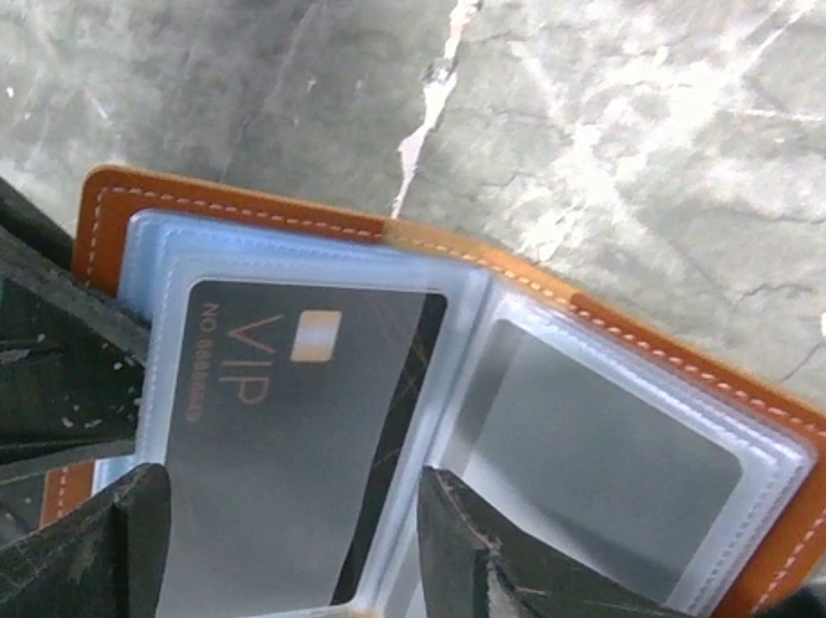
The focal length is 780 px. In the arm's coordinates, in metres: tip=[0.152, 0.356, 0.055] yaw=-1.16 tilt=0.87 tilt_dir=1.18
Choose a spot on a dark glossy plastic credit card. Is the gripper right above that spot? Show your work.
Dark glossy plastic credit card: at (282, 391)
Spot straight below the gripper: (369, 449)
Error right in the picture ≈ -0.008 m
Error up in the picture ≈ 0.015 m
Picture right, in the arm's axes = (cos(yaw), sin(yaw)) = (cos(-1.16), sin(-1.16)) = (0.399, -0.917)
Picture up, in the arm's axes = (-sin(yaw), cos(yaw)) = (0.917, 0.399)
Move = error right × picture right + error up × picture up = -0.008 × (0.399, -0.917) + 0.015 × (0.917, 0.399) = (0.011, 0.013) m
New position = tip + move = (0.152, 0.356) + (0.011, 0.013) = (0.163, 0.369) m
Distance to move = √(0.011² + 0.013²) = 0.017 m
Lined up (within 0.02 m)? 0.017 < 0.02, so yes
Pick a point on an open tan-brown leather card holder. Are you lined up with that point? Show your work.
Open tan-brown leather card holder: at (817, 483)
Spot straight below the gripper: (369, 449)
Error right in the picture ≈ 0.079 m
Error up in the picture ≈ 0.008 m (measured in the arm's xy plane; from this camera angle, the point appears below the landing spot)
Picture right, in the arm's axes = (cos(yaw), sin(yaw)) = (cos(-1.16), sin(-1.16)) = (0.399, -0.917)
Picture up, in the arm's axes = (-sin(yaw), cos(yaw)) = (0.917, 0.399)
Move = error right × picture right + error up × picture up = 0.079 × (0.399, -0.917) + 0.008 × (0.917, 0.399) = (0.039, -0.069) m
New position = tip + move = (0.152, 0.356) + (0.039, -0.069) = (0.191, 0.287) m
Distance to move = √(0.039² + (-0.069)²) = 0.079 m
Lined up (within 0.02 m)? 0.079 ≥ 0.02, so no
